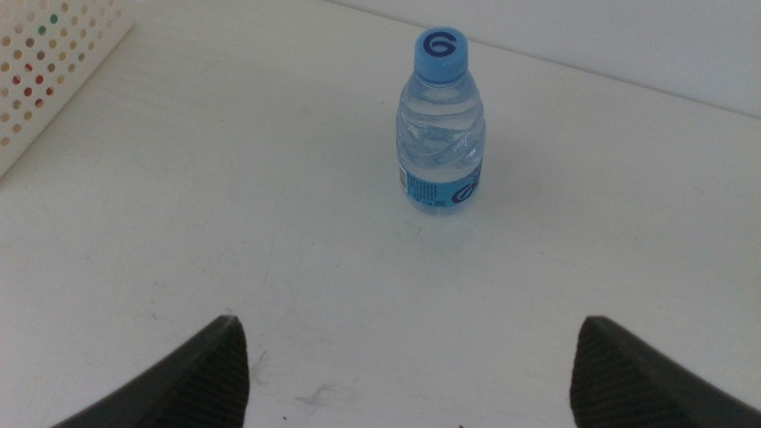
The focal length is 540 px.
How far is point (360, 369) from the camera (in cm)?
38.8
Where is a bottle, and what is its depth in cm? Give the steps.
Pixel: (440, 114)
Edge pixels: (396, 121), (484, 121)
Span in the image = 484 - 396 = 88 px
Physical span ~ 6.1 cm
Distance = focal length * physical span / span in the image = 540 * 6.1 / 88 = 37.4 cm
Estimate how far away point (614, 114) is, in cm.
48.9
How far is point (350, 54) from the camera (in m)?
0.544
